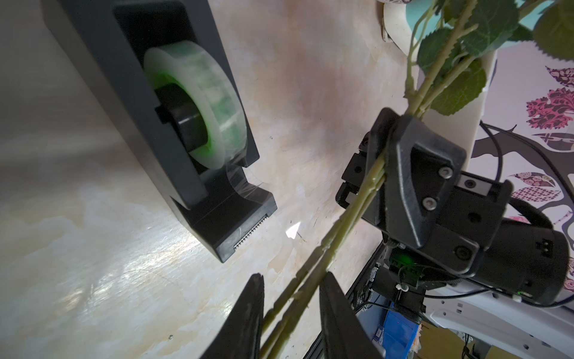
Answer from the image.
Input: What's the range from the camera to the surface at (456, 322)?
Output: about 34.5 cm
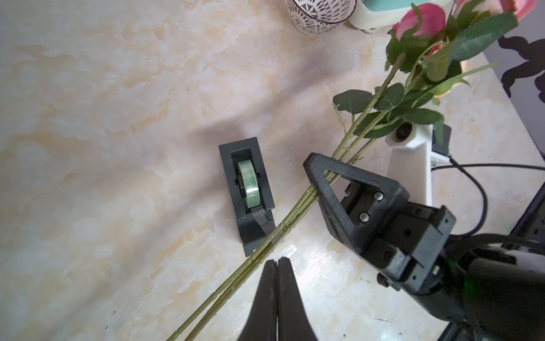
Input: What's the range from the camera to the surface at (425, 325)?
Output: about 30.0 cm
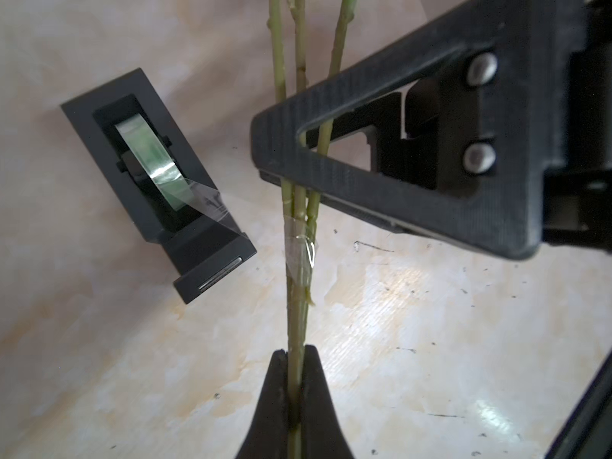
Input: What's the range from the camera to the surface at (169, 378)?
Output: about 17.1 cm
